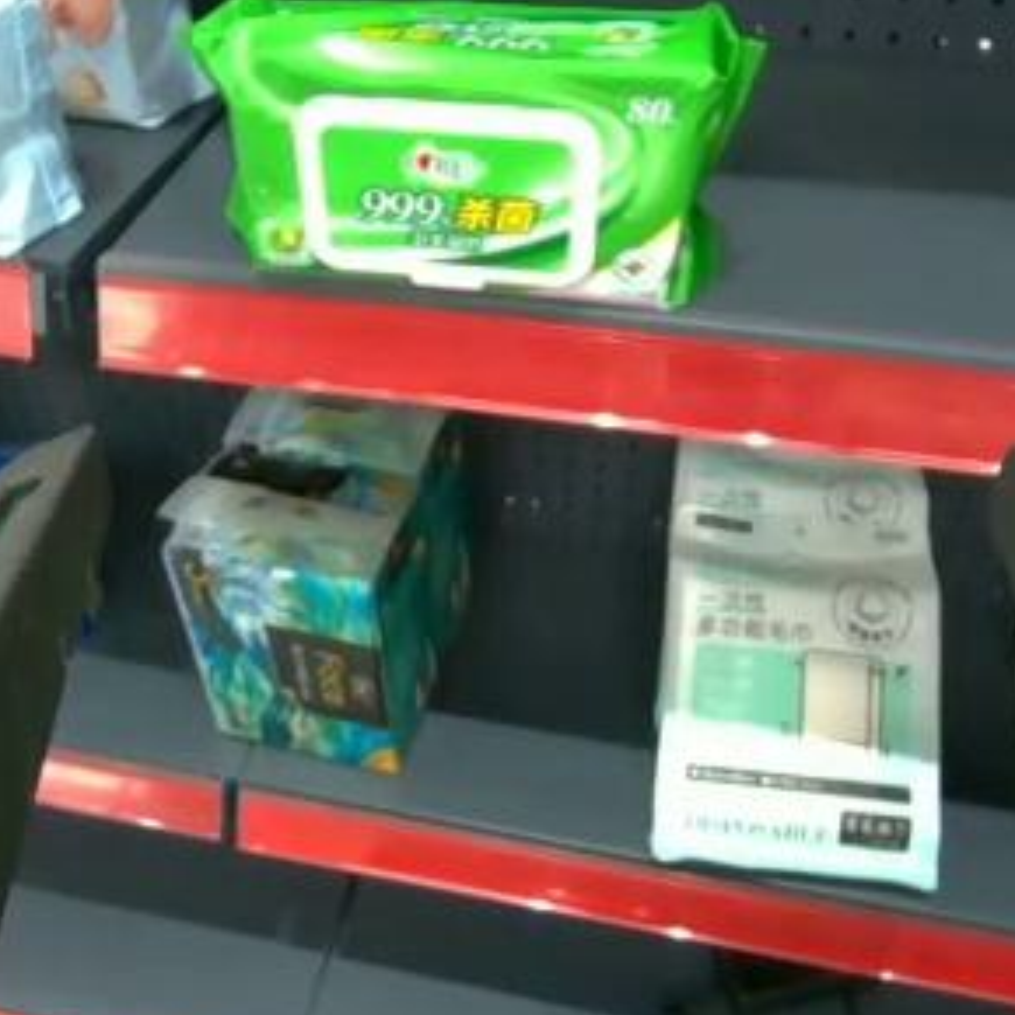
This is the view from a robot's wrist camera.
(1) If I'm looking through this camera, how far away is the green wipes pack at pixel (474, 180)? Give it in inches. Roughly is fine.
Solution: 17 in
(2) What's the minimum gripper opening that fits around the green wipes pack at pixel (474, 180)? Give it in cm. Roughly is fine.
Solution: 10 cm
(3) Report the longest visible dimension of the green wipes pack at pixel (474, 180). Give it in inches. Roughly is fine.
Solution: 7 in
